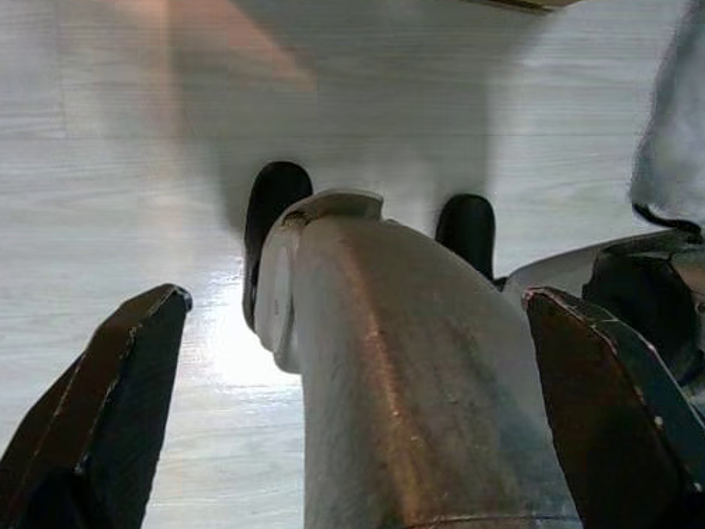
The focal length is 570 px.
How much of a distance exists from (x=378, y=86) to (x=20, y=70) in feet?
1.172

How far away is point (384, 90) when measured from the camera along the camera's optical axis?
61.8 centimetres

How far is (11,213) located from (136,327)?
22.18 inches

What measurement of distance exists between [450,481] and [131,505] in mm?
59

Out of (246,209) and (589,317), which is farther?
(246,209)

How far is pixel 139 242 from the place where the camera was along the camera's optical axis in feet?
1.933

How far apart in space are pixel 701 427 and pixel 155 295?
0.082 metres

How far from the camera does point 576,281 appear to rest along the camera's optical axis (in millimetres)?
385

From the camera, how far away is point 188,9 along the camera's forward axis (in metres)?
0.557

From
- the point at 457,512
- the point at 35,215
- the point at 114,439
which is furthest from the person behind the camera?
the point at 35,215

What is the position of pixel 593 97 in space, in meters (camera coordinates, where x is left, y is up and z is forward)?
(-0.279, 0.195, 0.678)

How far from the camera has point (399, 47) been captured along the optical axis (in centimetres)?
60.8

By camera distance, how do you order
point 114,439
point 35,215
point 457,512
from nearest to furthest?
point 114,439
point 457,512
point 35,215

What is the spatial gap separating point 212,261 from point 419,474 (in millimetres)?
528

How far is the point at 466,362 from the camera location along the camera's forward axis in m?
0.139

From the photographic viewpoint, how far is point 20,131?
21.28 inches

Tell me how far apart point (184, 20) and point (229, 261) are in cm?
25.0

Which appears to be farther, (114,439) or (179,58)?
(179,58)

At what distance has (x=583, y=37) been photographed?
65.3 cm

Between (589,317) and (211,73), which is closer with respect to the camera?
(589,317)

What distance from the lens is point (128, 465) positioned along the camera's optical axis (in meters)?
0.078

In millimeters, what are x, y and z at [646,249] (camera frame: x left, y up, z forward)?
(-163, 9, 328)

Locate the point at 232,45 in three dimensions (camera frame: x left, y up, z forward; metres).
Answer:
(0.122, 0.223, 0.573)
